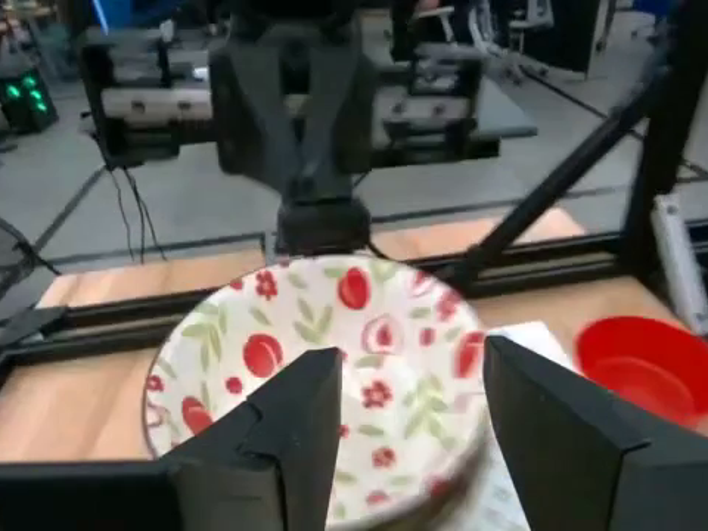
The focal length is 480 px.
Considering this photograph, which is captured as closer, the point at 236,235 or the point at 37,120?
the point at 236,235

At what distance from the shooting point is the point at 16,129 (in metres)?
4.326

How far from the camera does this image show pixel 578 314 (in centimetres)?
49.7

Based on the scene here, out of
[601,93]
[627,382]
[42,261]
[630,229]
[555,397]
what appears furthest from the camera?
[601,93]

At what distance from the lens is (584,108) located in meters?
3.600

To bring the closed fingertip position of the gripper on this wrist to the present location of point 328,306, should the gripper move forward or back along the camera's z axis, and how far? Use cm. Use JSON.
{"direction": "forward", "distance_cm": 8.8}

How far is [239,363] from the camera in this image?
0.604ft

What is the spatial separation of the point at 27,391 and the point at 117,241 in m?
2.384

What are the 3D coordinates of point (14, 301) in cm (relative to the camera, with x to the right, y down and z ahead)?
(-150.2, 16.0, 212.1)

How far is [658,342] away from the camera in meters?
0.423

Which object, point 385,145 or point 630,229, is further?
point 630,229

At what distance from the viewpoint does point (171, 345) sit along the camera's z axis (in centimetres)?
16.6

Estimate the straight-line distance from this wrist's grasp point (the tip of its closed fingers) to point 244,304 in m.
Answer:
0.096

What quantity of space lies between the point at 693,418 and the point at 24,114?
5278 mm

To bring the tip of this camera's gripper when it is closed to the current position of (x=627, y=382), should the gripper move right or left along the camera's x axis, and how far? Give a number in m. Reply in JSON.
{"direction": "right", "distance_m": 0.232}

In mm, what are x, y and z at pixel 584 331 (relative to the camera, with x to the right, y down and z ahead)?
(214, 61, 436)

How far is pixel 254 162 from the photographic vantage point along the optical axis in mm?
200

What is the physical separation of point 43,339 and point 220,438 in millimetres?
560

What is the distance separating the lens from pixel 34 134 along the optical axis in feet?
13.972

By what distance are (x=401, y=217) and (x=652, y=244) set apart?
1948mm

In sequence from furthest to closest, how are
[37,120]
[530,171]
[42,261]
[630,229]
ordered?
[37,120] → [530,171] → [42,261] → [630,229]

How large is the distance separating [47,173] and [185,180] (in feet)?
3.884

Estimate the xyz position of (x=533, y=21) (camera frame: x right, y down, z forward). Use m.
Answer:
(1.584, -2.153, 4.171)

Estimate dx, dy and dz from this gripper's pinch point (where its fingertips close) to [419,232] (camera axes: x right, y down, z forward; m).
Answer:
(0.076, -0.065, 0.531)

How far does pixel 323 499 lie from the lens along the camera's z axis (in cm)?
8.4

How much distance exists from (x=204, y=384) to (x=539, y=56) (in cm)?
504.5

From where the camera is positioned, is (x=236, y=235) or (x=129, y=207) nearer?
(x=236, y=235)
